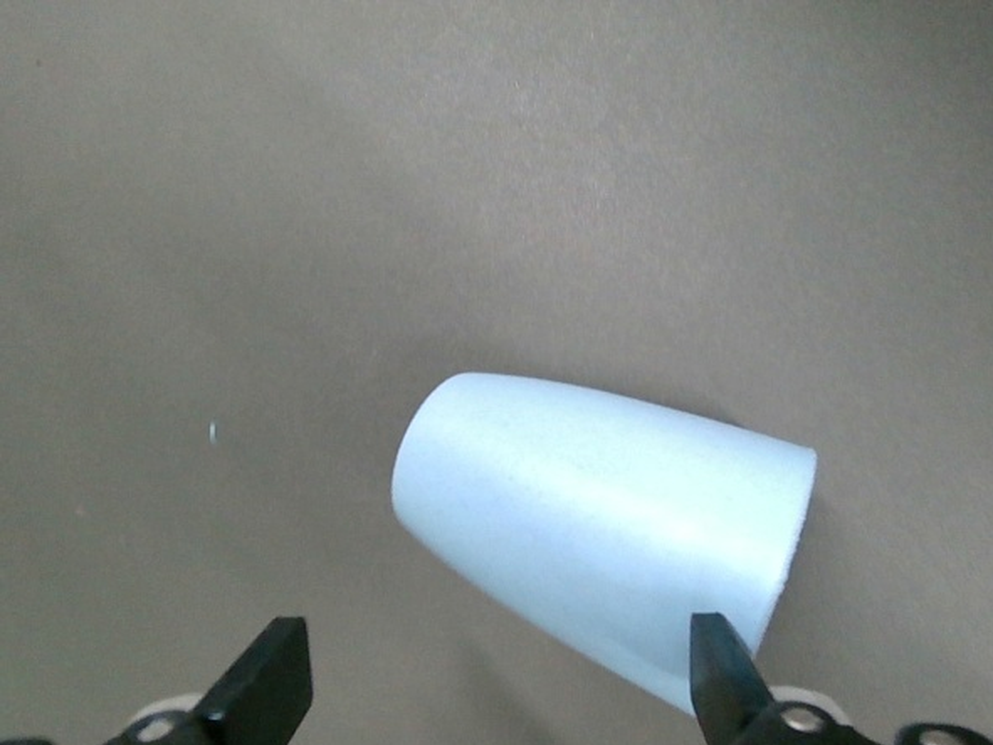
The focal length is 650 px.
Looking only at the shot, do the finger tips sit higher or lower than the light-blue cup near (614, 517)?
lower
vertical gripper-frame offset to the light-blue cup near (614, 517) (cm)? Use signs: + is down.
-3.6
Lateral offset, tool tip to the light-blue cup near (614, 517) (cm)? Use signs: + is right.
+2.8
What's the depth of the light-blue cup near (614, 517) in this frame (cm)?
16.3
